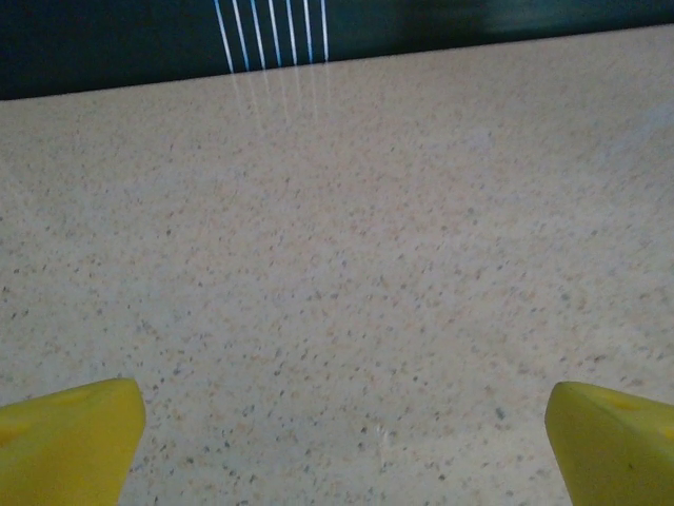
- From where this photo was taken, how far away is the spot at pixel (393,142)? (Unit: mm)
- around 348mm
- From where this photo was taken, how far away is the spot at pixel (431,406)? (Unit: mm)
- around 195mm
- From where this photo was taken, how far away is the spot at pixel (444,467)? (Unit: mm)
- around 177mm
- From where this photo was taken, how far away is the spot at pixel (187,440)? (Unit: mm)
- around 190mm
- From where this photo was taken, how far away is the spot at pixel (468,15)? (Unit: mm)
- around 469mm
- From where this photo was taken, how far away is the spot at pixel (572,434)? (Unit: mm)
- around 84mm
